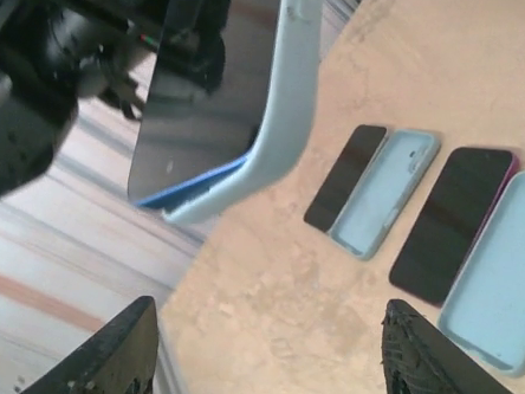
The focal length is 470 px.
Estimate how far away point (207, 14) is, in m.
0.14
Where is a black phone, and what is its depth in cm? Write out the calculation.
Pixel: (474, 175)
Opposite edges: (411, 293), (489, 150)
Size in the image = √((489 − 411)² + (293 − 150)²) = 163 px
Real size ≈ 14.5 cm
Depth = focal length × real size / size in the image = 470 × 14.5 / 163 = 41.8 cm
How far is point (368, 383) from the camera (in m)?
0.39
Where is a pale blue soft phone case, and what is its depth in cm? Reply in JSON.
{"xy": [516, 276], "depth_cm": 33.7}
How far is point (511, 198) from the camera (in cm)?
37.6
